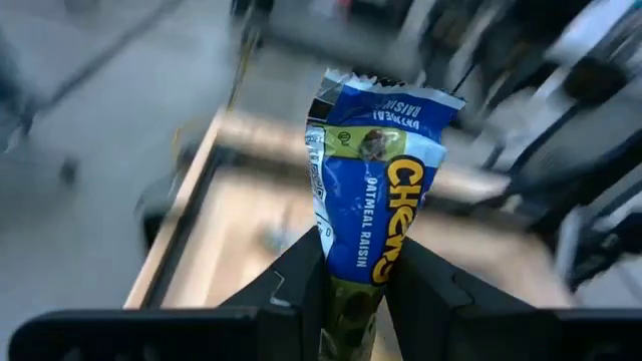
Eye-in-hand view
i need the depth for the wrapper at [352, 263]
Roughly is fine. 79 mm
The spot at pixel [321, 283] — depth? Roughly is fine. 84 mm
In this photo, does the blue granola bar at [377, 171] lie less than 200 mm from the point the shot was taken from? Yes
